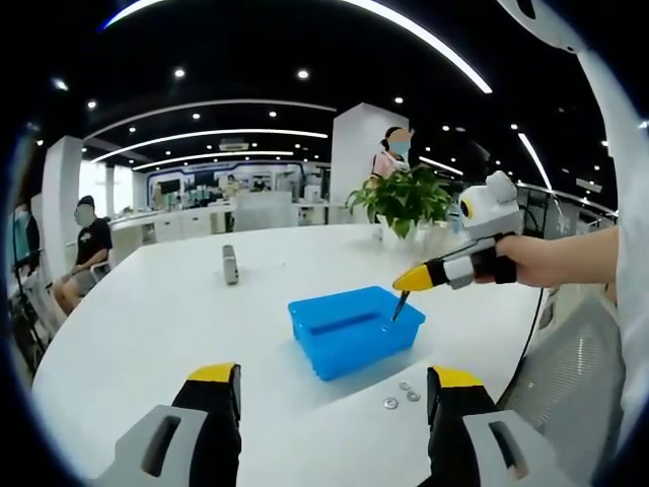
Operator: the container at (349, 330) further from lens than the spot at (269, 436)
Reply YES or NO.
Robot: YES.
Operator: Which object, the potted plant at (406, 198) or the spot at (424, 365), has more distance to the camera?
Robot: The potted plant at (406, 198) is more distant.
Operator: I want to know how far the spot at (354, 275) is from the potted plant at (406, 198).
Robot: roughly 31.5 cm
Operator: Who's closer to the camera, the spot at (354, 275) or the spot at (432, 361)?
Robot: The spot at (432, 361) sits closer.
